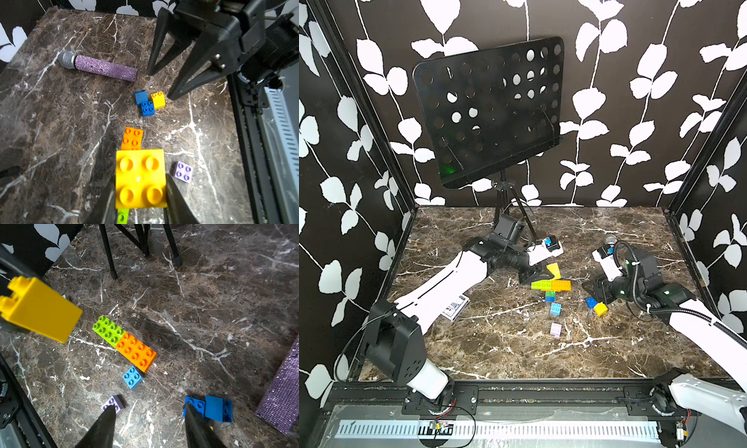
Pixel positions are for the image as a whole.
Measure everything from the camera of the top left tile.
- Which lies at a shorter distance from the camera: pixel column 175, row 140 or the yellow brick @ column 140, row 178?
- The yellow brick @ column 140, row 178 is the nearer one.
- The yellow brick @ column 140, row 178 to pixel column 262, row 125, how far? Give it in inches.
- It comes to 16 in.
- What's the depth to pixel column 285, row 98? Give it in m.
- Somewhere near 0.39 m.
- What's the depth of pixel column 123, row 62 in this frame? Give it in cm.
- About 41 cm from the camera.
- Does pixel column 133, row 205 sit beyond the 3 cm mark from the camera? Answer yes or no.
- yes
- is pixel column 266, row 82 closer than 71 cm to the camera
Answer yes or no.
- yes
